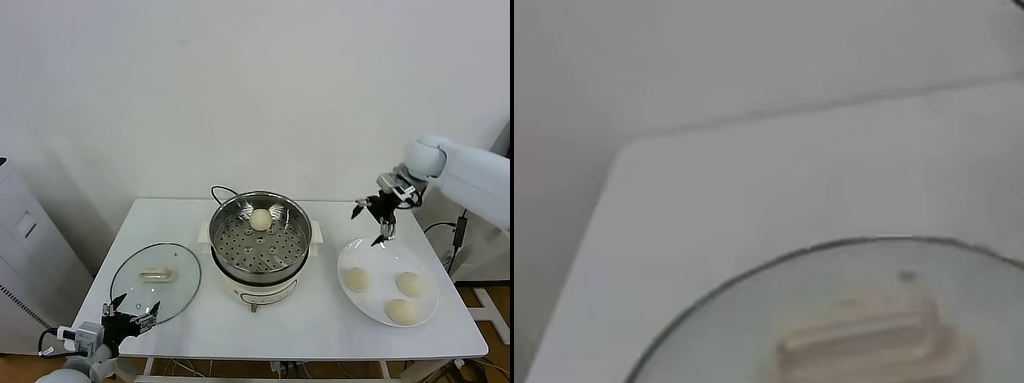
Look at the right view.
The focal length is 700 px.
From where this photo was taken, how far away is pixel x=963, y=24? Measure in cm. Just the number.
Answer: 61.9
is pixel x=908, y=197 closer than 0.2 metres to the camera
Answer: No
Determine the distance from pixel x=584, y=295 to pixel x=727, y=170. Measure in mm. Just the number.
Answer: 163
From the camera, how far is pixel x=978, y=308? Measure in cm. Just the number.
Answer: 39.1
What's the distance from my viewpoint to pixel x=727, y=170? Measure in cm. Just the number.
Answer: 59.0
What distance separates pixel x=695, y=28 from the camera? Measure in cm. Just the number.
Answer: 62.1
